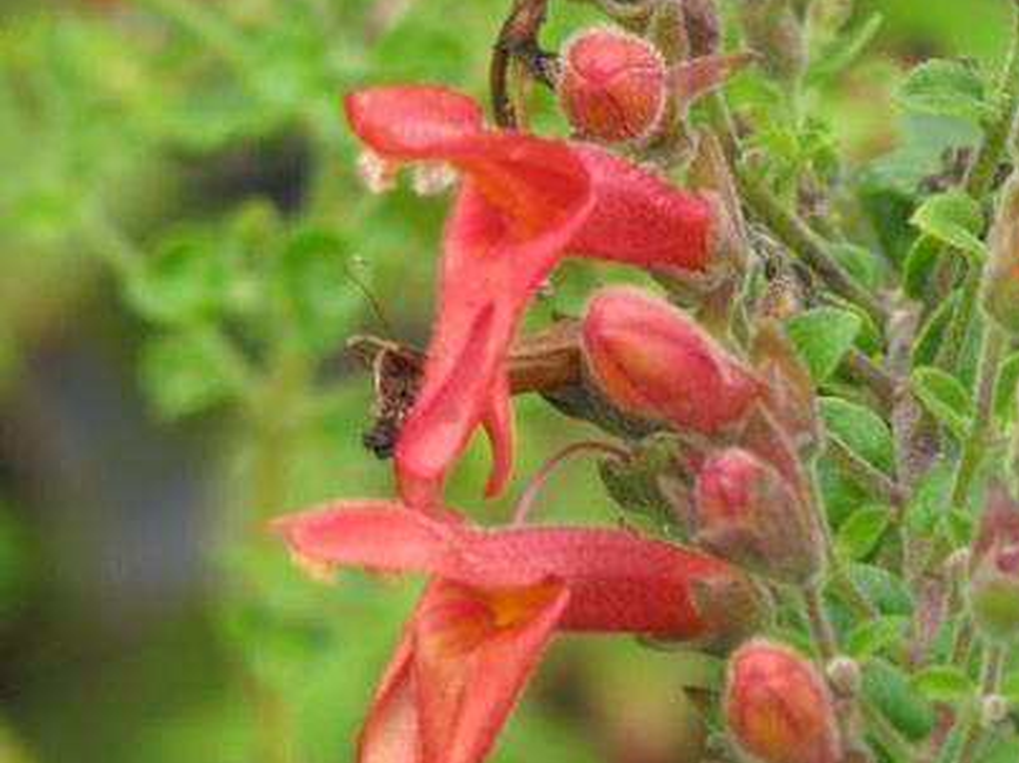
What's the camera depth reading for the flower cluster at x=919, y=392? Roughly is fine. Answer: 32 centimetres
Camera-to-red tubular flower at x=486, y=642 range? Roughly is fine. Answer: 31 centimetres
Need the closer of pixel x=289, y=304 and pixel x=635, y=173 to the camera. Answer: pixel x=635, y=173
